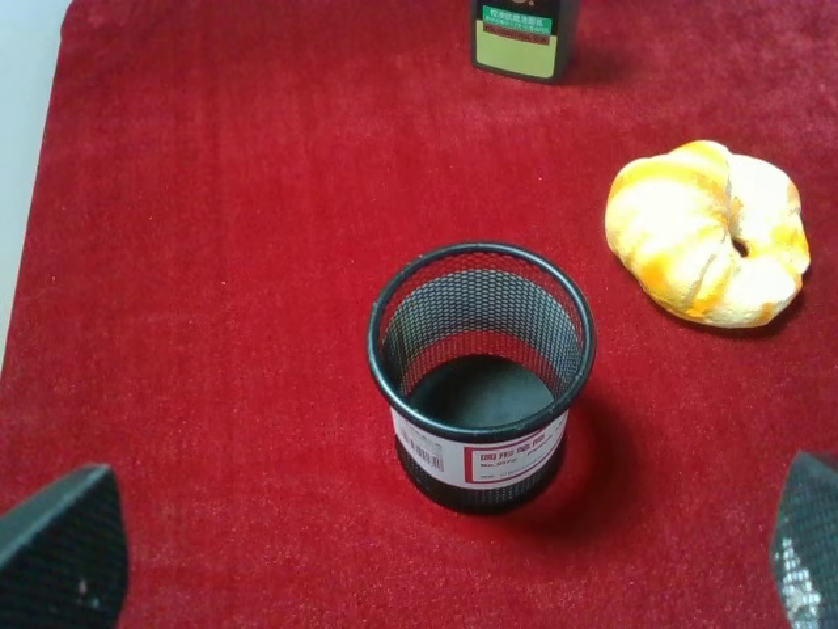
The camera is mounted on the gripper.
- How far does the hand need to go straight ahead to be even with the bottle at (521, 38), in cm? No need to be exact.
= 43
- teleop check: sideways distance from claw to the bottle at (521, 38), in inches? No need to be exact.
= 2 right
